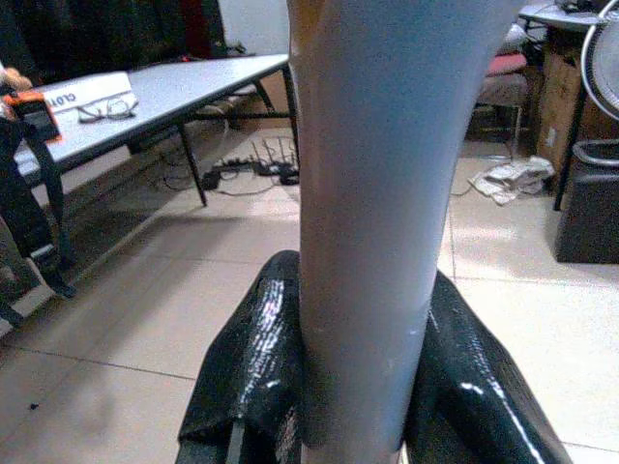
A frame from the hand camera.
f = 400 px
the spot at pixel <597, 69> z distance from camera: 102 cm
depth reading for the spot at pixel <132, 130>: 75 cm
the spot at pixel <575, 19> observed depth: 118 cm
